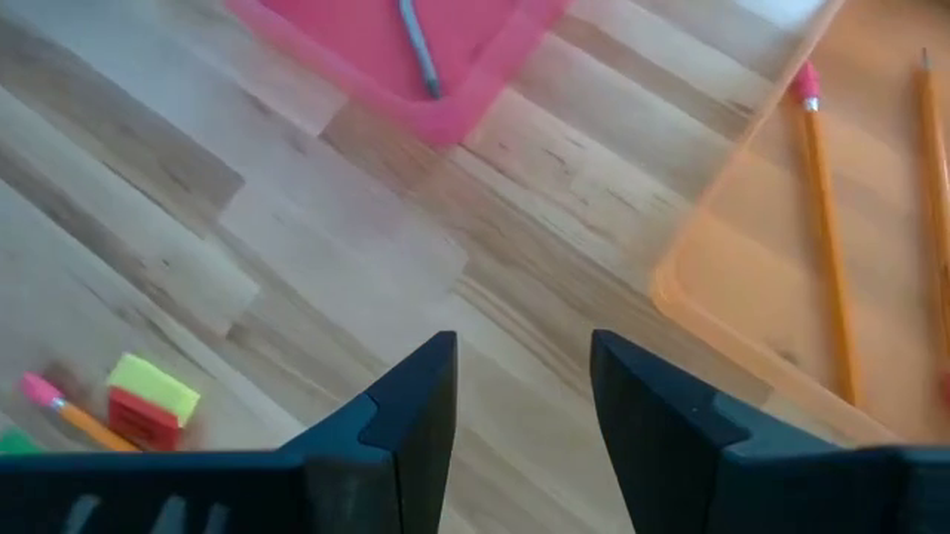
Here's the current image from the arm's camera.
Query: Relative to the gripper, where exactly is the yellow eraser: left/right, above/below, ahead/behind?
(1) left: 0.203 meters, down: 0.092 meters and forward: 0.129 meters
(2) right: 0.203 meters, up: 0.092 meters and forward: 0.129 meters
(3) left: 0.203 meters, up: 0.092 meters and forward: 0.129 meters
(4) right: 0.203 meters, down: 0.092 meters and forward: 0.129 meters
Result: 1
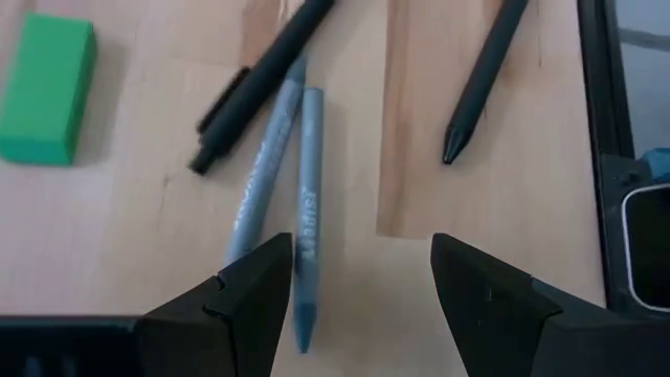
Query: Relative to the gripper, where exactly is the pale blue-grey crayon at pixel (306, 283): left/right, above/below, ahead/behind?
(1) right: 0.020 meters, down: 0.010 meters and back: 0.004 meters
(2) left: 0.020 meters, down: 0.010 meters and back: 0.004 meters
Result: 2
